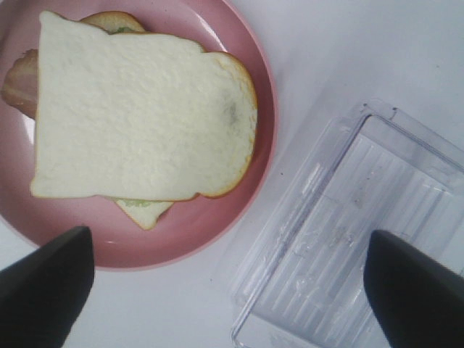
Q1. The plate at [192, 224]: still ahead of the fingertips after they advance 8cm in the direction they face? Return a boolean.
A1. true

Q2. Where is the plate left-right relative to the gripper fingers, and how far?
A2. 2.8cm left

